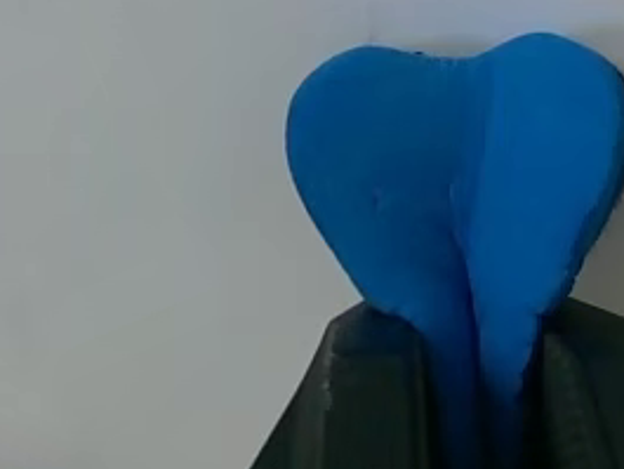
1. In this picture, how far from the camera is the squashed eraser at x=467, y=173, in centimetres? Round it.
9 centimetres
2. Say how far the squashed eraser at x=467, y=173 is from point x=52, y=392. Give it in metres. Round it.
0.08 metres
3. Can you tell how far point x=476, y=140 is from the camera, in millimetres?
89 millimetres
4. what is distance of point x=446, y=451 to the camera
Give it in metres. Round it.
0.08 metres
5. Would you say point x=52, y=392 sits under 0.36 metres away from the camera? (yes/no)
yes
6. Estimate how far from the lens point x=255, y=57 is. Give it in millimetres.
107 millimetres
